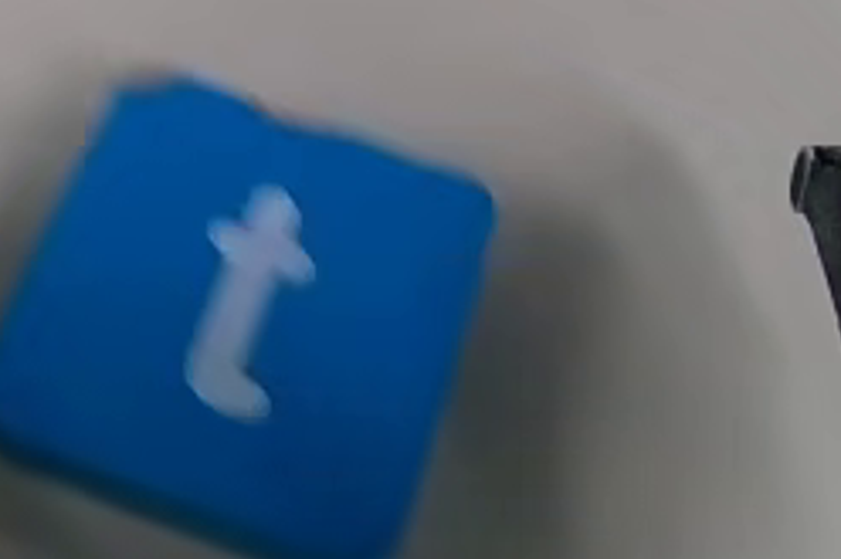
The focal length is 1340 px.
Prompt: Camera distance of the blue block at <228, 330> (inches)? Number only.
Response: 3.8

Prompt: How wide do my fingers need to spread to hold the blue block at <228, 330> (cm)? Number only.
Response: 3.2

